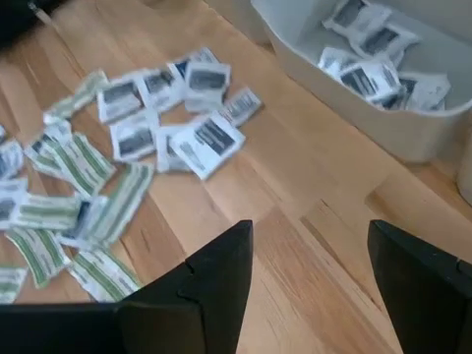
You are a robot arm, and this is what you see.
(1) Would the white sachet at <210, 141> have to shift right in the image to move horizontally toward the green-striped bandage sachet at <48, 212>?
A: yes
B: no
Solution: B
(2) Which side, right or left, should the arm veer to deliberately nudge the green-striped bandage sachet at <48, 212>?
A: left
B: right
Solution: A
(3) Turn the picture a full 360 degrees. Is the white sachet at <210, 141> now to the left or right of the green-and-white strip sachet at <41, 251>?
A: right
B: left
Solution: A
